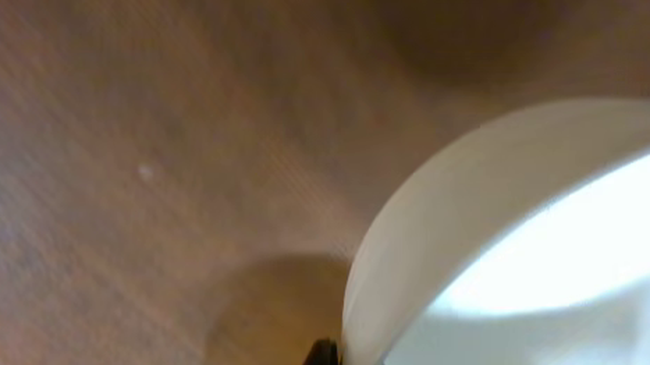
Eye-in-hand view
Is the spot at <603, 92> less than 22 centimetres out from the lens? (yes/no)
Yes
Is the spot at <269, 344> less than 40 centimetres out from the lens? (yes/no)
Yes
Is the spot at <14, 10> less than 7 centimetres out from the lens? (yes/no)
No
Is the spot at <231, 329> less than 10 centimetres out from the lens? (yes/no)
No
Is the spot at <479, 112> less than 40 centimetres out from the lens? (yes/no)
Yes
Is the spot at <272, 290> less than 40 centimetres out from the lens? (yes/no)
Yes
